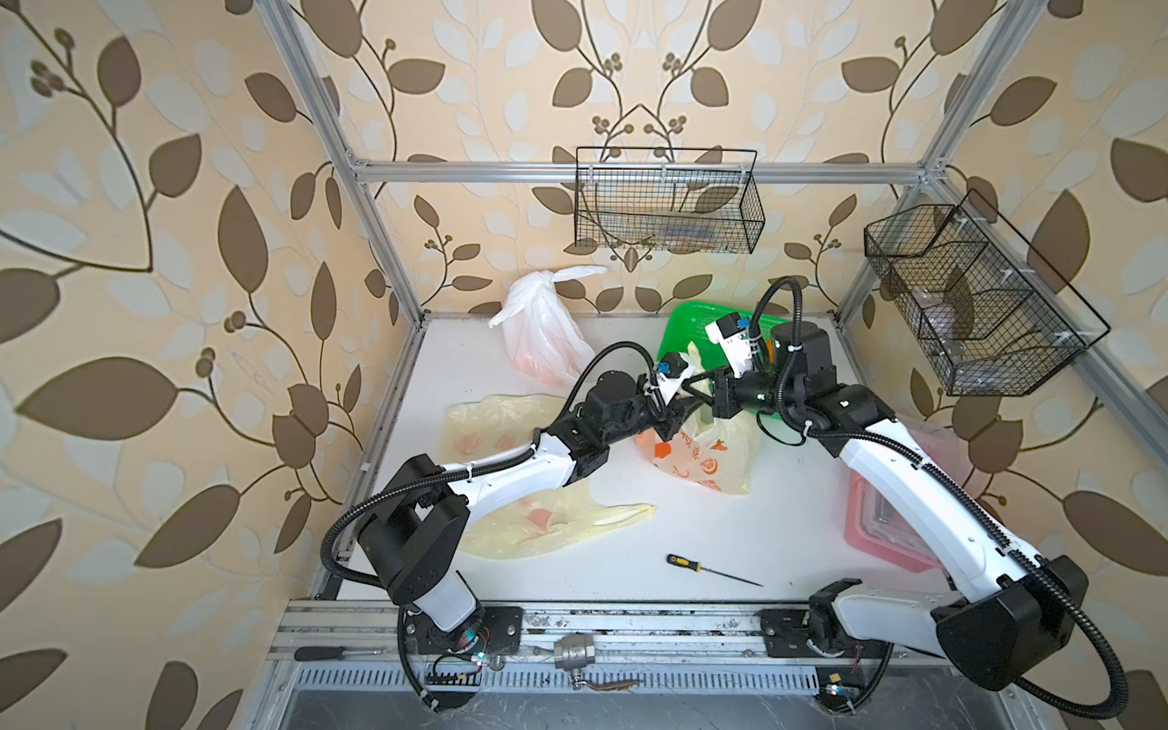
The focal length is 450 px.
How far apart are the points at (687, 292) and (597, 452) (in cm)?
70.1
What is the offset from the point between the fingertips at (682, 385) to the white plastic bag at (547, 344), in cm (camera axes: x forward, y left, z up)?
27.0, 25.4, 7.8
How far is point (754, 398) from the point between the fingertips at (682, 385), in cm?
13.2
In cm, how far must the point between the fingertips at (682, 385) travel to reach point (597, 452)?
19.3
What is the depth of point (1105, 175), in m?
0.61
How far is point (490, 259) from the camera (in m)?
1.13
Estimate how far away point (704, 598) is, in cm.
79.5
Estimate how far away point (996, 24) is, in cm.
74.5
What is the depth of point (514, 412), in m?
1.00
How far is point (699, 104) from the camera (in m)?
0.85
